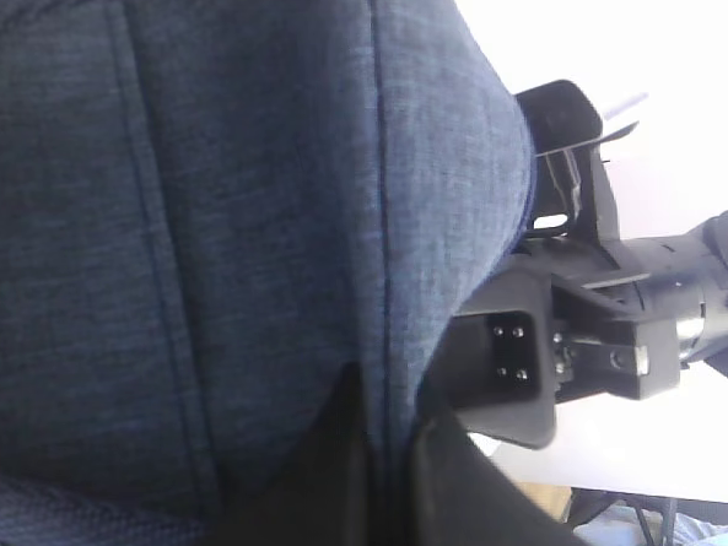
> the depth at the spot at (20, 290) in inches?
Around 4.5in.
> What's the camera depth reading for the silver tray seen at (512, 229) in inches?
No silver tray in this image.
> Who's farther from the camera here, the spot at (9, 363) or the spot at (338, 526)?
The spot at (9, 363).
